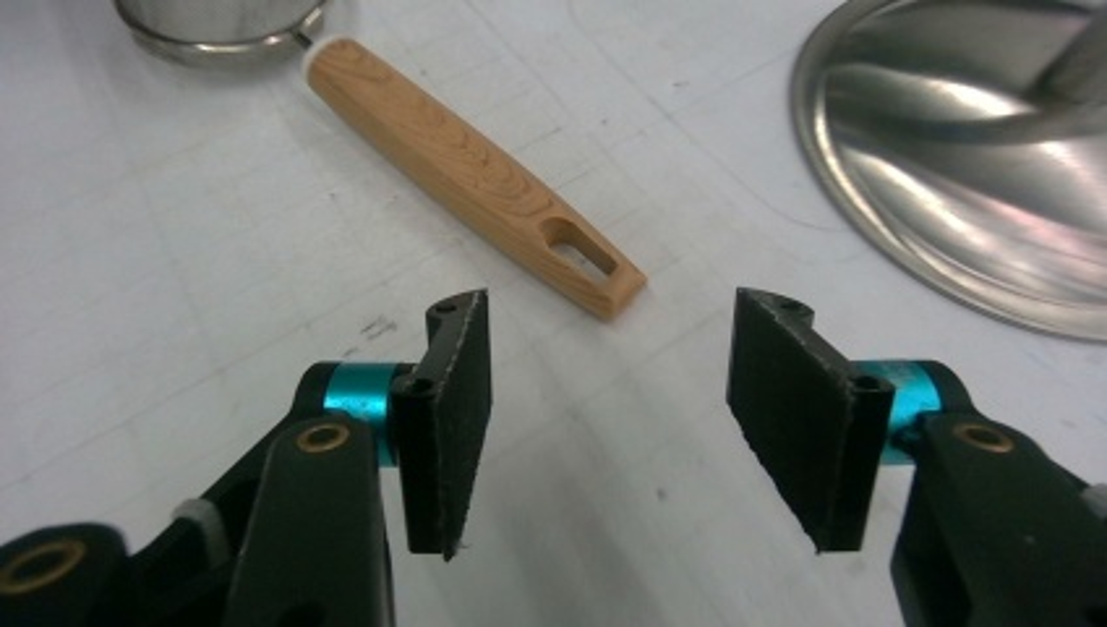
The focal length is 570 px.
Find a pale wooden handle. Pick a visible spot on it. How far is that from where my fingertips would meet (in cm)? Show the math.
Where the fingertips would meet: pixel (597, 346), depth ≈ 11.2 cm
Pale wooden handle: pixel (458, 165), depth ≈ 15.4 cm
Forward = object depth - fingertip depth = 15.4 - 11.2 = 4.2 cm
Right of the fingertips ≈ -3.4 cm
Down from the fingertips ≈ -4.6 cm
Distance = sqrt(forward^2 + right^2 + down^2) = sqrt(4.2^2 + (-3.4)^2 + (-4.6)^2) = 7.1 cm
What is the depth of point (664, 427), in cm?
13.9
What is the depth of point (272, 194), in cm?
17.1
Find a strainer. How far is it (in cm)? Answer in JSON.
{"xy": [241, 32], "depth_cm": 20.4}
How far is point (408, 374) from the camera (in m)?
0.076
